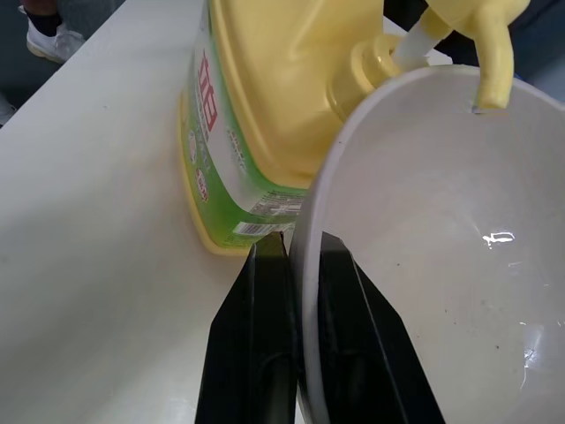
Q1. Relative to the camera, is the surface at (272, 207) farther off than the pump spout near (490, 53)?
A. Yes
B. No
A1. A

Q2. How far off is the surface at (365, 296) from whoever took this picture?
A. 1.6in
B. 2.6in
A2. B

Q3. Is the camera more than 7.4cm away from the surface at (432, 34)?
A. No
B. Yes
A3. B

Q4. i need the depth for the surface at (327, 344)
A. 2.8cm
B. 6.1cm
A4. B

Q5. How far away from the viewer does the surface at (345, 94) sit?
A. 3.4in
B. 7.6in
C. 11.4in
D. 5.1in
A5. D

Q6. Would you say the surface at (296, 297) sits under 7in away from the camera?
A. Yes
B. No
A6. A

